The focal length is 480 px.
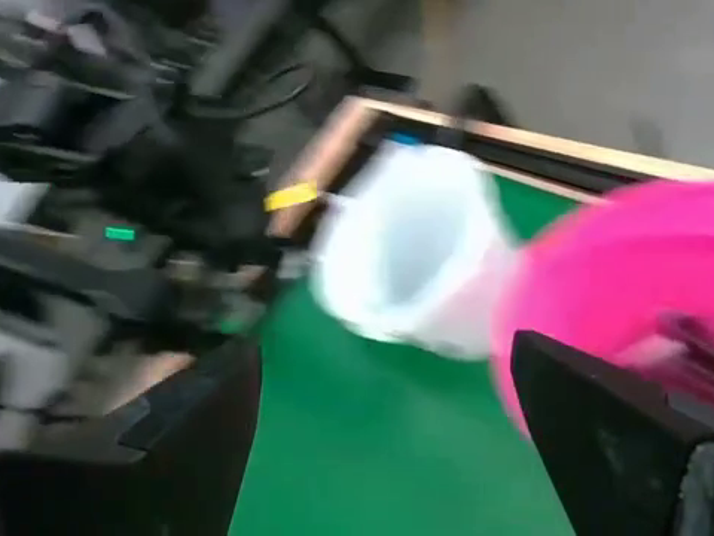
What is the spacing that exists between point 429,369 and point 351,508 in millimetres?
132

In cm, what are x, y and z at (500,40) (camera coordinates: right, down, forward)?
(61.8, -97.7, 209.0)

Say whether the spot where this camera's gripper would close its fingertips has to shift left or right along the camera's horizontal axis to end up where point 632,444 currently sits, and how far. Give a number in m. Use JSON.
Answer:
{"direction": "right", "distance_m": 0.031}

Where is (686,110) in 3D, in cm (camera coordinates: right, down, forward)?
(91.4, -43.5, 134.8)

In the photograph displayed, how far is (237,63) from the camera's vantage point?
850mm

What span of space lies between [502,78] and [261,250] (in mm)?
1794

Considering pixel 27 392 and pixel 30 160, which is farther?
pixel 27 392

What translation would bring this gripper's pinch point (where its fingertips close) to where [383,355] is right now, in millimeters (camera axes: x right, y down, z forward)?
(16, 65, 357)

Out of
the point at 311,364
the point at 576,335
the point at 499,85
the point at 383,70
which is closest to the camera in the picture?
the point at 576,335

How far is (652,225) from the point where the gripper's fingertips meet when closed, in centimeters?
20.7

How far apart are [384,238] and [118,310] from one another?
0.312 metres

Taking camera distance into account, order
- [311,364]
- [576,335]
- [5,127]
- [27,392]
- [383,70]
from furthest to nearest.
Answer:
[27,392], [383,70], [311,364], [5,127], [576,335]

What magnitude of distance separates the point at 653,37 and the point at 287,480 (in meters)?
1.756

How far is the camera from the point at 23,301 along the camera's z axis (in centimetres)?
293.4

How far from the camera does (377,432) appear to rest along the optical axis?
0.426 m

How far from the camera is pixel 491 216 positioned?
0.320 metres

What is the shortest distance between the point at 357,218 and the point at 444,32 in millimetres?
2372

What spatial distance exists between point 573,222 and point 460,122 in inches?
11.23

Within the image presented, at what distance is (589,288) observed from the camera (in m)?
0.281

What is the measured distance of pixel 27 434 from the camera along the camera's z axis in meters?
2.896

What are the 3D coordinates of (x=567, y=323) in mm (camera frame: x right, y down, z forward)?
(122, 32, 281)

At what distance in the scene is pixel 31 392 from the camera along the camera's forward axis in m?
2.972

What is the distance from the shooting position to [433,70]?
231.6 centimetres

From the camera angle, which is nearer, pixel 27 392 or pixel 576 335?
pixel 576 335

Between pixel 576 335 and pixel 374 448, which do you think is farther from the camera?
pixel 374 448

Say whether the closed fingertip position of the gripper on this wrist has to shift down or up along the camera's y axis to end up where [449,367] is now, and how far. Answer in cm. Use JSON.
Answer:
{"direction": "down", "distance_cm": 6.5}

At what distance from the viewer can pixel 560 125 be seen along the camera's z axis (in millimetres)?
1627
